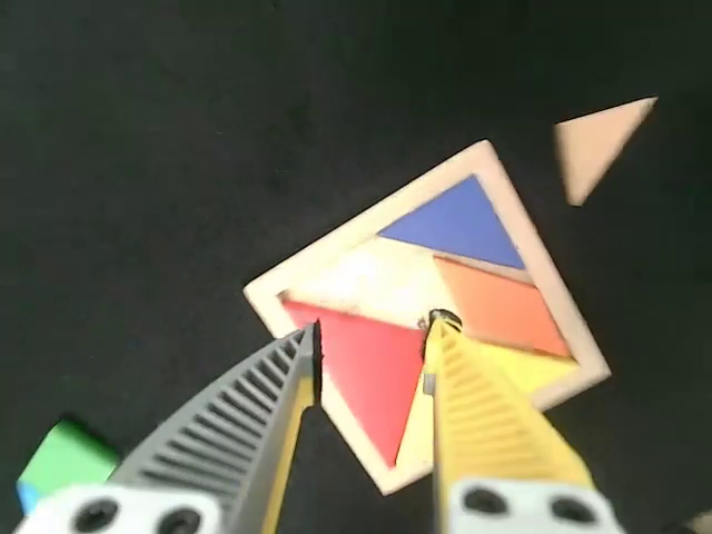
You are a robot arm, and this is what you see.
**Measure how far point (442, 285) and the blue triangle @ (455, 221) are from each other.
1: 2.9cm
2: 6.1cm
3: 13.0cm
4: 1.4cm**
1

**Which is at a greater distance from the camera, the blue triangle @ (455, 221) or point (138, 513)?
1: the blue triangle @ (455, 221)
2: point (138, 513)**
1

**Find the distance between the tray @ (356, 228) and the camera.
1: 2.2cm
2: 4.7cm
3: 21.3cm
4: 10.0cm**
3

**For this image, determine the depth of the red triangle @ (372, 374).
1: 23.0cm
2: 40.0cm**
1

**I'm trying to figure out if point (220, 429) or point (19, 364) is closer to the camera. Which?
1: point (220, 429)
2: point (19, 364)**
1

**How far away does point (640, 306) sit from the point where this was shot?
1: 12.2cm
2: 73.3cm
3: 40.3cm
4: 22.1cm**
4

**Is the gap between the camera and point (584, 345) smaller than 9cm?
1: No
2: Yes**
1

**So how far away from us is point (442, 285) in this picture?
1: 42.1cm
2: 80.8cm
3: 22.0cm**
3

